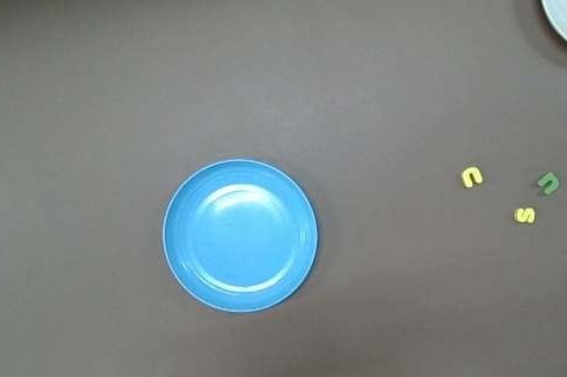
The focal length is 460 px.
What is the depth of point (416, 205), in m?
0.616
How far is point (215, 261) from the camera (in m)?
0.608
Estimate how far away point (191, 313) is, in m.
0.622
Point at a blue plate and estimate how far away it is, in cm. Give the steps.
Position in the image: (241, 236)
Opposite edges: (163, 235), (317, 235)
Apparent size = 317 − 163 = 154 px
Physical size ≈ 19.8 cm
Depth = focal length × physical size ÷ apparent size = 460 × 19.8 ÷ 154 = 59.1 cm
